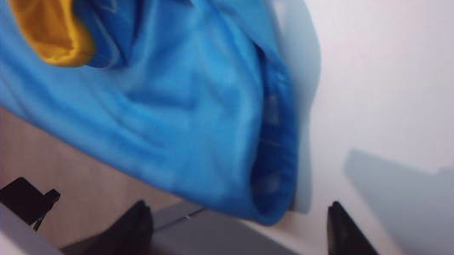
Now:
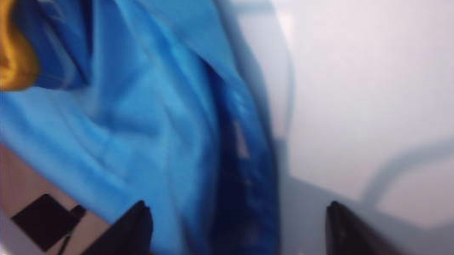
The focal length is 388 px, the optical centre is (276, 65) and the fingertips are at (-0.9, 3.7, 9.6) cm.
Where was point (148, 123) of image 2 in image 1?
[185, 98]
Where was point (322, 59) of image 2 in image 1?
[341, 51]
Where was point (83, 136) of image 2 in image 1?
[115, 110]
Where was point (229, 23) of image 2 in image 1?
[273, 19]
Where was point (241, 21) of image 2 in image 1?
[279, 17]
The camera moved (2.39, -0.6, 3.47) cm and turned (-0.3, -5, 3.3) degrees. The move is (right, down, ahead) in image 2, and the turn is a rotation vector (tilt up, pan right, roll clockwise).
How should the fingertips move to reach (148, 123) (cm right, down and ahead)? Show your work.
In image 1: (185, 98)
Lens distortion: small
Corrected for the turn = (185, 98) rotated by (0.3, 5, -3.3) degrees = (222, 100)
Parallax in x = 222 - 148 = 74 px
Pixels from centre = 222 - 276 = -54 px
Depth = (focal length * move right - pixels from centre * move ahead) / parallax = (388 * 2.39 - (-54) * 3.47) / 74 = (927.32 - (-187.38)) / 74 = 1114.7 / 74 = 15.1 cm
Right of the camera = (x - centre x) * depth / focal length = (148 - 276) * 15.1 / 388 = -5.0 cm
Down from the camera = (y - centre y) * depth / focal length = (123 - 65) * 15.1 / 388 = 2.3 cm
From the fingertips = (right, down, depth) - fingertips = (-5.0, 2.3, 15.1) - (-0.9, 3.7, 9.6) = (-4.1, -1.4, 5.5) cm
Would the fingertips close on that exact spot? no
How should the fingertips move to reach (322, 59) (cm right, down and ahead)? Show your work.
In image 1: (341, 51)
Lens distortion: small
Corrected for the turn = (341, 51) rotated by (0.3, 5, -3.3) degrees = (375, 44)
Parallax in x = 375 - 322 = 53 px
Pixels from centre = 375 - 276 = 99 px
Depth = (focal length * move right - pixels from centre * move ahead) / parallax = (388 * 2.39 - 99 * 3.47) / 53 = (927.32 - 343.53) / 53 = 583.79 / 53 = 11.0 cm
Right of the camera = (x - centre x) * depth / focal length = (322 - 276) * 11.0 / 388 = 1.3 cm
Down from the camera = (y - centre y) * depth / focal length = (59 - 65) * 11.0 / 388 = -0.2 cm
From the fingertips = (right, down, depth) - fingertips = (1.3, -0.2, 11.0) - (-0.9, 3.7, 9.6) = (2.2, -3.9, 1.4) cm
Would the fingertips close on that exact spot? no
